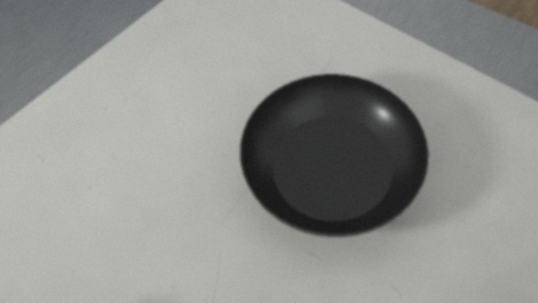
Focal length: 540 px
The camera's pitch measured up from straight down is 31°.
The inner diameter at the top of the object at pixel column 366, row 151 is 107 millimeters.
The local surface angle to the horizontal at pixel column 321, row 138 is 0°.
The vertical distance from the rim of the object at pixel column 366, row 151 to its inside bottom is 22 millimeters.
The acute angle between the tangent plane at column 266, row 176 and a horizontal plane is 37°.
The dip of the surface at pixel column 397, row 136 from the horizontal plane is 42°.
